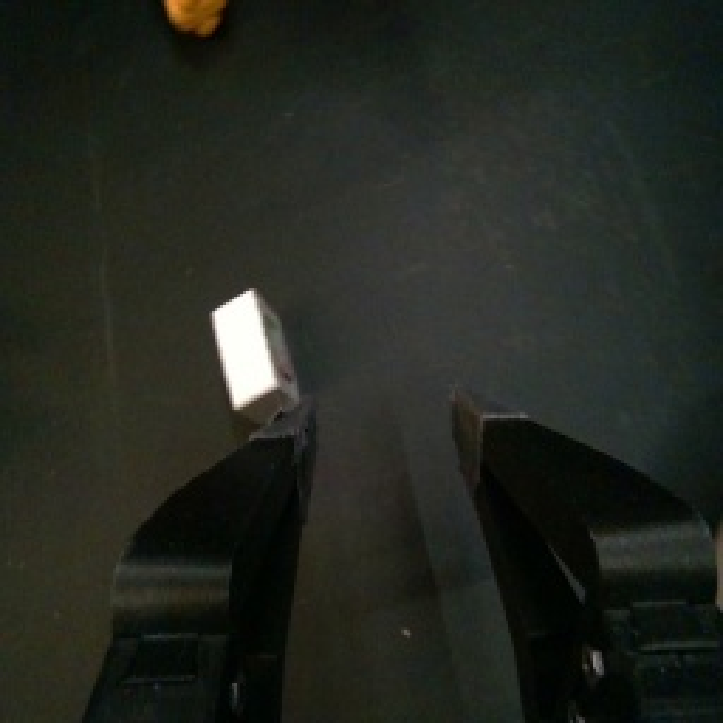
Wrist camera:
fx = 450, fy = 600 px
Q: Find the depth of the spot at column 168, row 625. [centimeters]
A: 6.0 centimeters
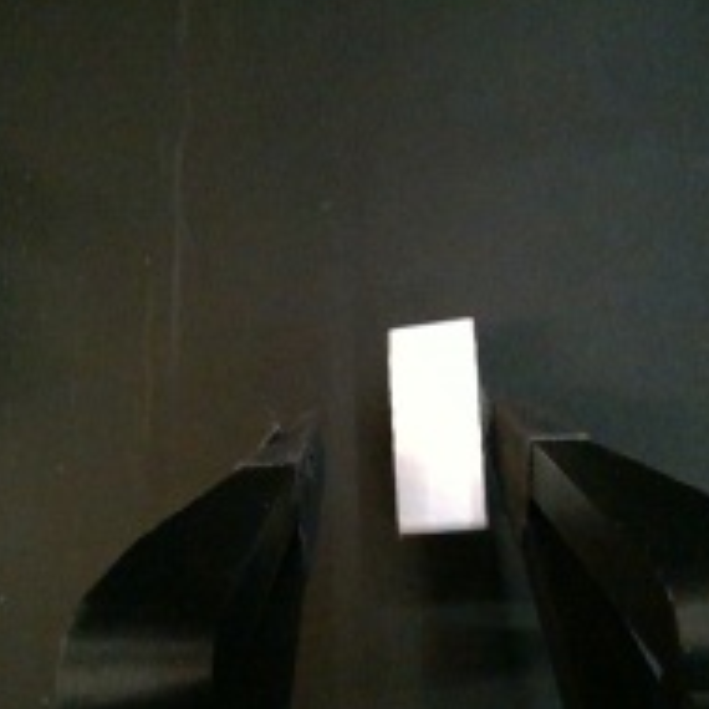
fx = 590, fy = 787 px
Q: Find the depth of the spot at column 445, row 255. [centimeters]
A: 15.9 centimeters
